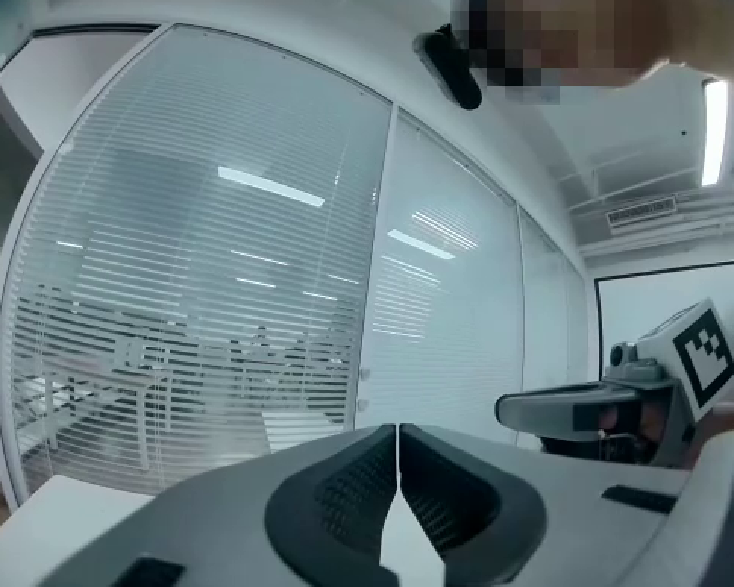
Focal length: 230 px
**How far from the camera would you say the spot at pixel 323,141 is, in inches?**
Close to 28.4 in.

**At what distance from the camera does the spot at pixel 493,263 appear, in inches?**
Close to 44.5 in.

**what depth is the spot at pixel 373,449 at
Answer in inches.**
3.2 in or so.

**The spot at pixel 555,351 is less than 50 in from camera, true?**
Nope

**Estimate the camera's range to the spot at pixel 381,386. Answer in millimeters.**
Roughly 692 mm from the viewpoint.

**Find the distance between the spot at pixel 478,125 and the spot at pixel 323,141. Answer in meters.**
Somewhere around 1.251 m.

